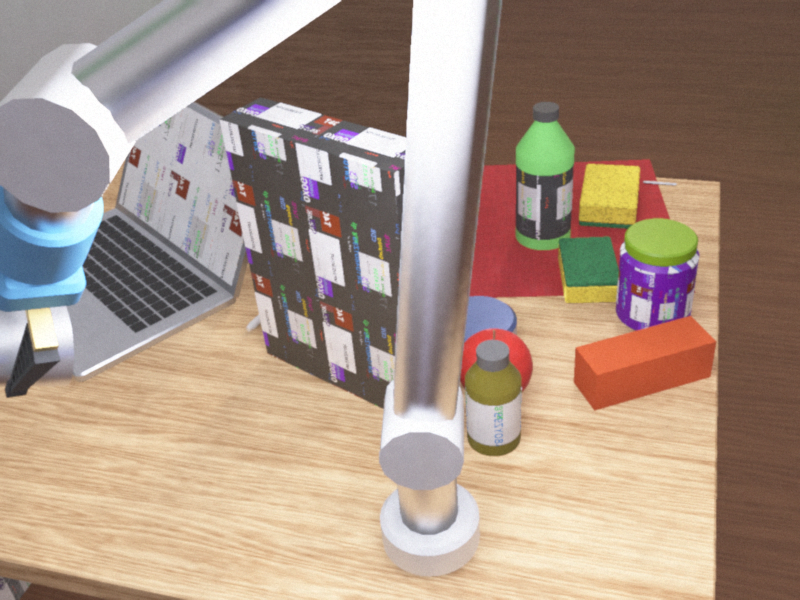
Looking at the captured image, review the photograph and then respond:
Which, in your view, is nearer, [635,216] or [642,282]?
[642,282]

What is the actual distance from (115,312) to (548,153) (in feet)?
1.787

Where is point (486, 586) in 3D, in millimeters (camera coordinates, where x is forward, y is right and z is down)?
(764, 72, 237)

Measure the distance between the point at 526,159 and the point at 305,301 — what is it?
0.340 metres

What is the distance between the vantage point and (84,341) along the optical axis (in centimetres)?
105.3

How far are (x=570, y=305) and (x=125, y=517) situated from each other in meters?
0.534

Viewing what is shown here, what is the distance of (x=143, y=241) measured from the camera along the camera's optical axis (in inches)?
47.92

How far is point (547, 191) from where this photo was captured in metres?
1.106

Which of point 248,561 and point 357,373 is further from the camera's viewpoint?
point 357,373

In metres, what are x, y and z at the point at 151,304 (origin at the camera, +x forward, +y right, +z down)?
(1.102, -0.297, 0.005)

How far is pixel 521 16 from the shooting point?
13.400 feet

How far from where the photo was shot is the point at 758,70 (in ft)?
11.319

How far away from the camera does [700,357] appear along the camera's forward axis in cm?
92.5

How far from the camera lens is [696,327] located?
93.9 cm

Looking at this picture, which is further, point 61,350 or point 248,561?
point 248,561

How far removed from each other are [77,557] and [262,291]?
1.033ft

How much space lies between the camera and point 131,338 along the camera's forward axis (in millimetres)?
1051
